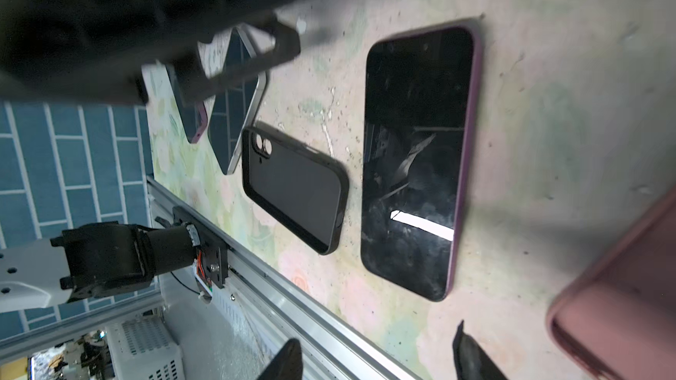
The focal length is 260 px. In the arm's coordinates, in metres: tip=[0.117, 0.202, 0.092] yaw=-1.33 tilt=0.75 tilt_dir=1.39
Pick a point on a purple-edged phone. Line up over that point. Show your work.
Purple-edged phone: at (416, 160)
Spot straight below the gripper: (461, 272)
Error right in the image ≈ -0.027 m
Error up in the image ≈ 0.061 m
Image right, in the arm's axes = (cos(yaw), sin(yaw)) = (cos(-1.33), sin(-1.33)) = (0.238, -0.971)
Image up, in the arm's axes = (-sin(yaw), cos(yaw)) = (0.971, 0.238)
Move = error right * image right + error up * image up = -0.027 * (0.238, -0.971) + 0.061 * (0.971, 0.238) = (0.053, 0.041) m
Goal = tip + move = (0.117, 0.202) + (0.053, 0.041) = (0.170, 0.243) m
Length of the move = sqrt(0.053^2 + 0.041^2) = 0.067 m
Already lined up (within 0.02 m)? 0.067 >= 0.02, so no
